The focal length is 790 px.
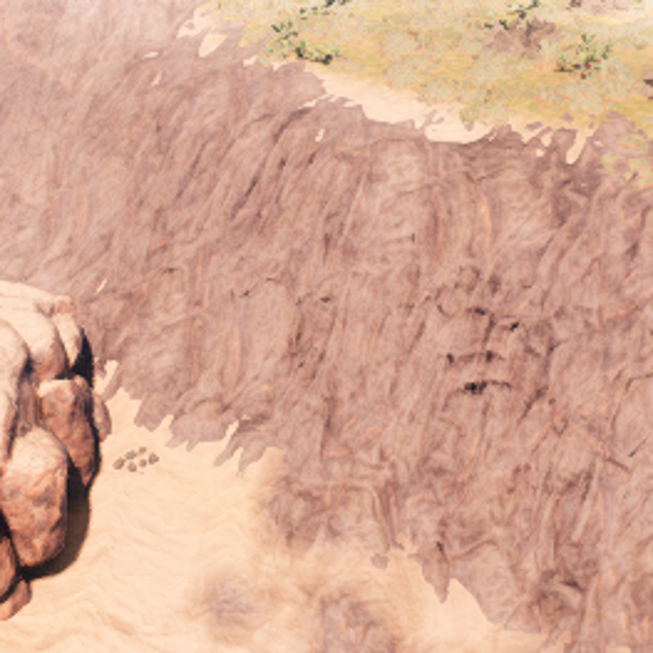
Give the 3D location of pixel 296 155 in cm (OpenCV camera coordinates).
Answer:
(-46, -266, 1194)

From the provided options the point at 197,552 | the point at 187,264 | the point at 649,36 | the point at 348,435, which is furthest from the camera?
the point at 649,36

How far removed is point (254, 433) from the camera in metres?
11.4

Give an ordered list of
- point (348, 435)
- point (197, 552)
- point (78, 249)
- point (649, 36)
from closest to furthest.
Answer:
point (197, 552)
point (348, 435)
point (78, 249)
point (649, 36)

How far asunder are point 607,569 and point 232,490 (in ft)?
14.9

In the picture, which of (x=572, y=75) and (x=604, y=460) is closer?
(x=604, y=460)

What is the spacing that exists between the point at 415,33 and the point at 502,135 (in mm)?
4099

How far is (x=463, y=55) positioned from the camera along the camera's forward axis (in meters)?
13.6

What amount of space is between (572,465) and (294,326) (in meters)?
4.02

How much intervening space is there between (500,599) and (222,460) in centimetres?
379

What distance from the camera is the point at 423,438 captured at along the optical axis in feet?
35.8

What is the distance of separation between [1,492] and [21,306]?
3036 mm

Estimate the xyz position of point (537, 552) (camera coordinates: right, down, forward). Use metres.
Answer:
(2.46, 2.54, 10.22)

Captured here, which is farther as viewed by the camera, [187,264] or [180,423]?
[187,264]

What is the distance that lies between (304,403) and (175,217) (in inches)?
148

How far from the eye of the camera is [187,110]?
13.4 meters

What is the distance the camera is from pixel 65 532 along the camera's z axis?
8.97 m

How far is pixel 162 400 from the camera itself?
11613 millimetres

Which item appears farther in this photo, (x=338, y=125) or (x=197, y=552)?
(x=338, y=125)

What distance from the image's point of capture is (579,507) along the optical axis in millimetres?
10151

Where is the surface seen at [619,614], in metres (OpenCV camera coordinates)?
(3.20, 3.04, 9.72)

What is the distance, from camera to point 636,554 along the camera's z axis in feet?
32.3

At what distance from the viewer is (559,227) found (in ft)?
34.5
